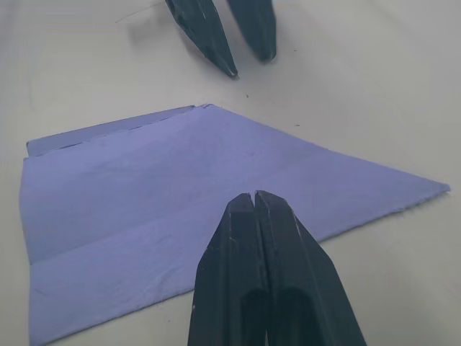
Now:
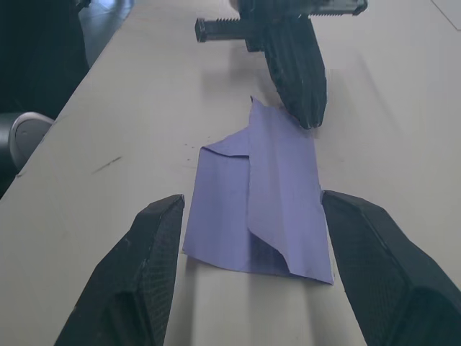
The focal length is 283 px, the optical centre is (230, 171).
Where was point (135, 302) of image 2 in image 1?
on the gripper
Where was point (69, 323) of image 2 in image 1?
on the gripper
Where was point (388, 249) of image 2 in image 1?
on the gripper
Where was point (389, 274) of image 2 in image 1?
on the gripper
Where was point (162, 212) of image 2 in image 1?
on the gripper
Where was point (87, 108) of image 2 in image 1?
out of view
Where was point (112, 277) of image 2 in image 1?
on the gripper
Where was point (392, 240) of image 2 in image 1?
on the gripper
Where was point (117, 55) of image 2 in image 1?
out of view
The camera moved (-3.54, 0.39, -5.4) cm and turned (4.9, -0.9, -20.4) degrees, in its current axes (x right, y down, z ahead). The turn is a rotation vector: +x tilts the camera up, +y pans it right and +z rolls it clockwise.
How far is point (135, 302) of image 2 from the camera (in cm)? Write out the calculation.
Same point in image 1: it moves with the camera, so can't triangulate
Estimated depth ≈ 5.9 cm
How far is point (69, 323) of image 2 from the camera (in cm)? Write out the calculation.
Same point in image 1: it moves with the camera, so can't triangulate
Estimated depth ≈ 5.5 cm
